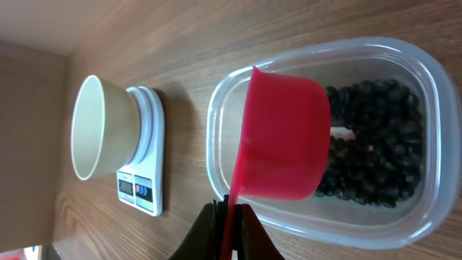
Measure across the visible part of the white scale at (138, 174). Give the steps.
True size ≈ 21.5 cm
Edges: (139, 209), (143, 87)
Size in pixels = √((143 − 139)² + (209 − 87)²) = 122 px
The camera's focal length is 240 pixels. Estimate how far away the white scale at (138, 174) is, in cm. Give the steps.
Distance from the camera = focal length × true size ÷ size in pixels = 240 × 21.5 ÷ 122 = 42.3 cm
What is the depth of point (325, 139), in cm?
12.5
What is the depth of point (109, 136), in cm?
32.3
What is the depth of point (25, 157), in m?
0.904
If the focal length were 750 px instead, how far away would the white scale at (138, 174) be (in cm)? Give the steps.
Distance from the camera = focal length × true size ÷ size in pixels = 750 × 21.5 ÷ 122 = 132.2 cm
